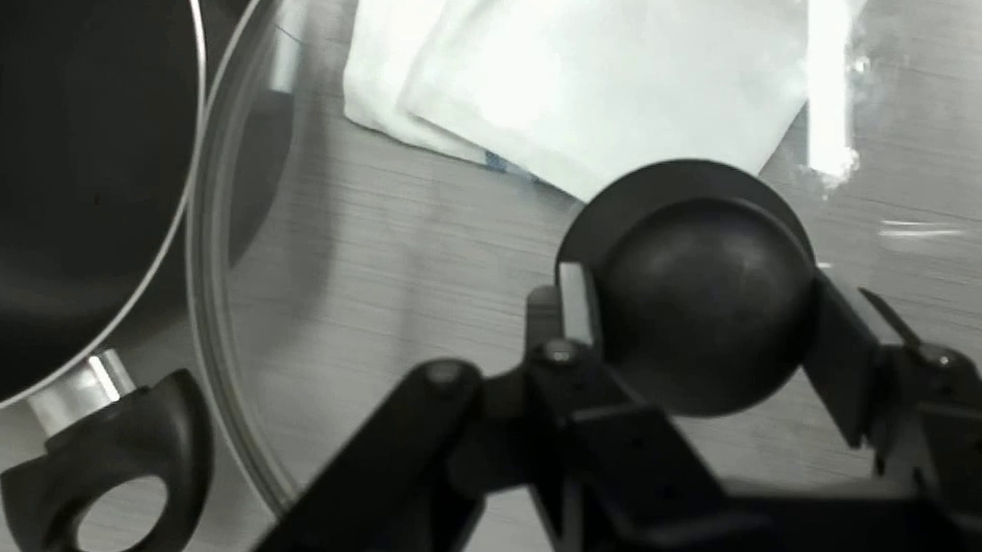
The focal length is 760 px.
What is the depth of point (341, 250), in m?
0.342
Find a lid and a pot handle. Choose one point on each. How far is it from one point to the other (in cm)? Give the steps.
Lid: at (814, 20), depth ≈ 30.5 cm
Pot handle: at (127, 435), depth ≈ 24.8 cm
Gap in the image plane ≈ 28.8 cm
Depth gap = 30.5 − 24.8 = 5.7 cm
Distance = √(gap in the image plane² + depth gap²) = √(28.8² + 5.7²) = 29.4 cm
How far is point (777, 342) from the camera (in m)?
0.150
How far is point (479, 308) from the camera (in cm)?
34.0
